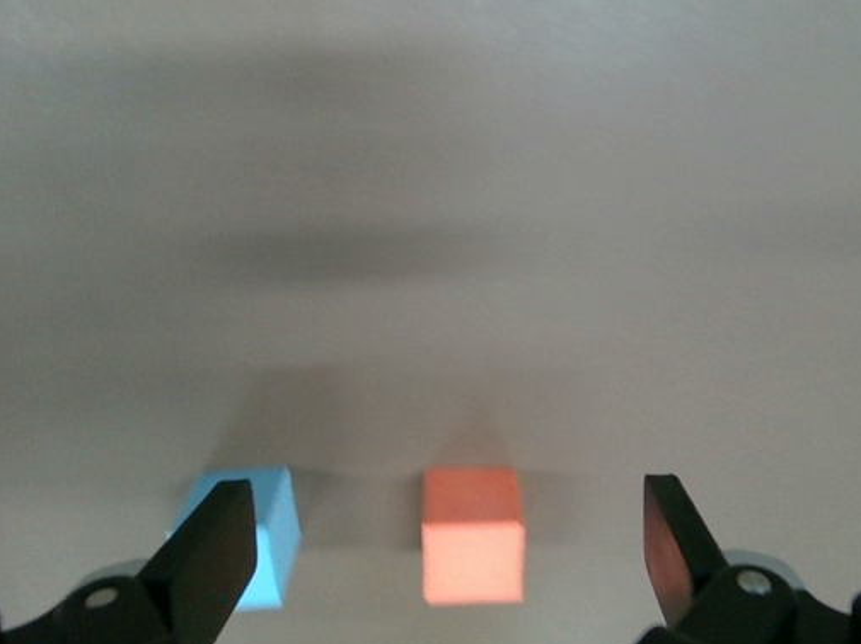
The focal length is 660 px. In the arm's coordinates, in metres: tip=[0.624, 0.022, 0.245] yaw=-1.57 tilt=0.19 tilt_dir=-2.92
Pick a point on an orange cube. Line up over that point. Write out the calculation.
Orange cube: pixel (473, 535)
Spot straight below the gripper: (453, 224)
Offset right in the image ≈ 0.007 m
Offset up in the image ≈ -0.184 m
Image right, in the arm's axes = (cos(yaw), sin(yaw)) = (cos(-1.57), sin(-1.57)) = (0.001, -1.000)
Image up, in the arm's axes = (-sin(yaw), cos(yaw)) = (1.000, 0.001)
Move = offset right × image right + offset up × image up = 0.007 × (0.001, -1.000) + (-0.184) × (1.000, 0.001) = (-0.184, -0.007) m
New position = tip + move = (0.624, 0.022) + (-0.184, -0.007) = (0.440, 0.015) m
Length of the move = √((-0.184)² + (-0.007)²) = 0.184 m
Lined up already (within 0.02 m)? 0.184 ≥ 0.02, so no
